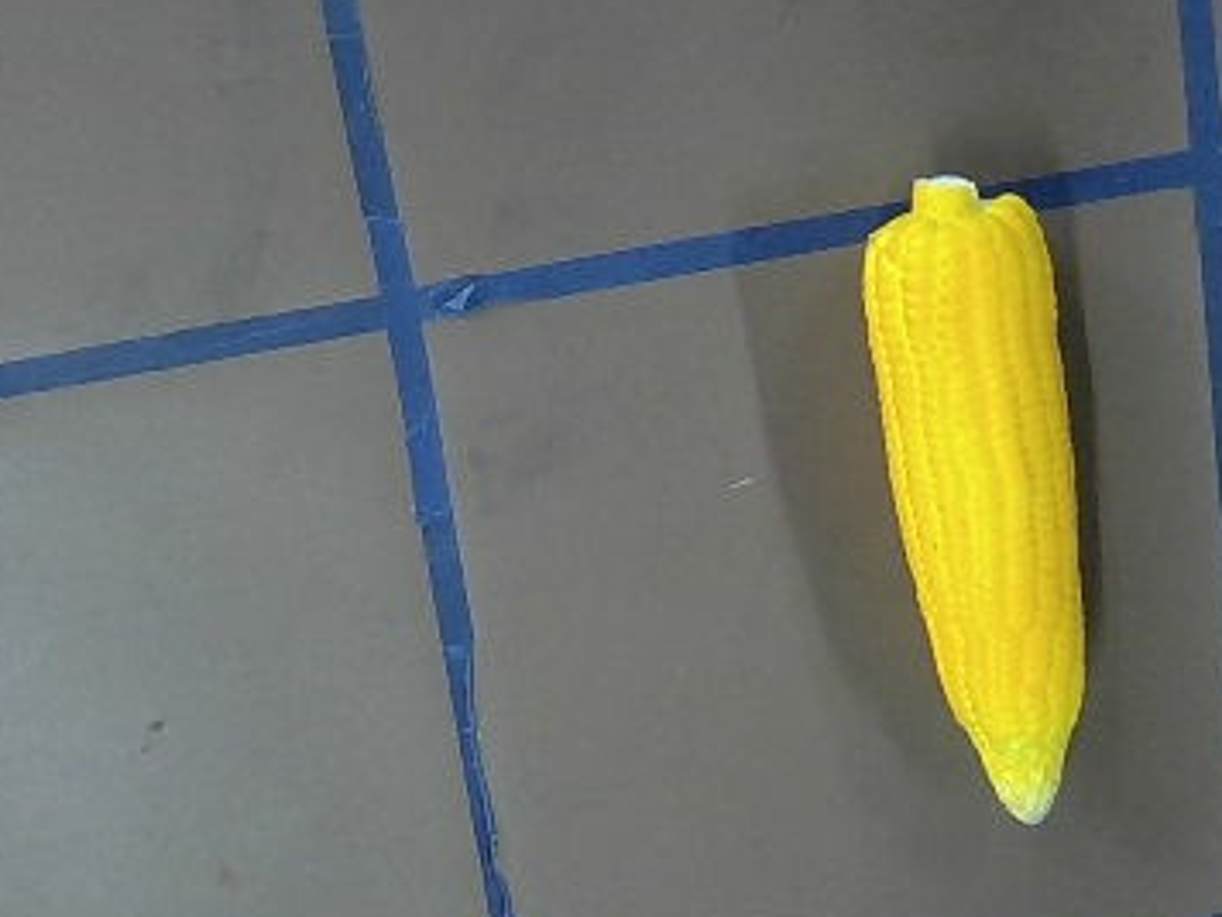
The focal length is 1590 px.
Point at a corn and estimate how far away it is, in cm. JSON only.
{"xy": [959, 276], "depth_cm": 42.1}
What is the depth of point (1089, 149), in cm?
46.2
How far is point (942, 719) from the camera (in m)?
0.495
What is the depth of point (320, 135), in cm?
45.0
